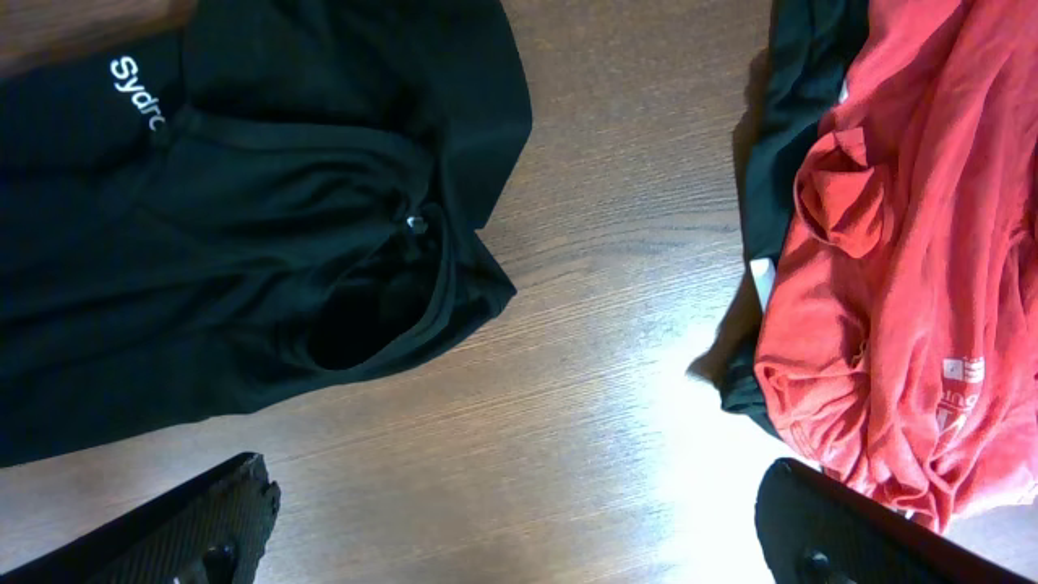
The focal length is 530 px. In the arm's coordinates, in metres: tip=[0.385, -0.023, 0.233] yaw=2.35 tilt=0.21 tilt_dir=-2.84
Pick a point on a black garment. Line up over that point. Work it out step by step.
Black garment: pixel (247, 265)
Going straight down, the gripper lands at: (480, 255)
Error right in the image ~ -0.130 m
Error up in the image ~ -0.001 m
Image right, in the arm's axes = (cos(yaw), sin(yaw)) = (cos(2.35), sin(2.35)) = (-0.703, 0.711)
Image up, in the arm's axes = (-sin(yaw), cos(yaw)) = (-0.711, -0.703)
Move = error right * image right + error up * image up = -0.130 * (-0.703, 0.711) + (-0.001) * (-0.711, -0.703) = (0.092, -0.092) m
Goal = tip + move = (0.385, -0.023) + (0.092, -0.092) = (0.477, -0.115) m
Length of the move = sqrt(0.092**2 + (-0.092)**2) = 0.130 m
Lined up before moving (within 0.02 m)? 0.130 >= 0.02, so no
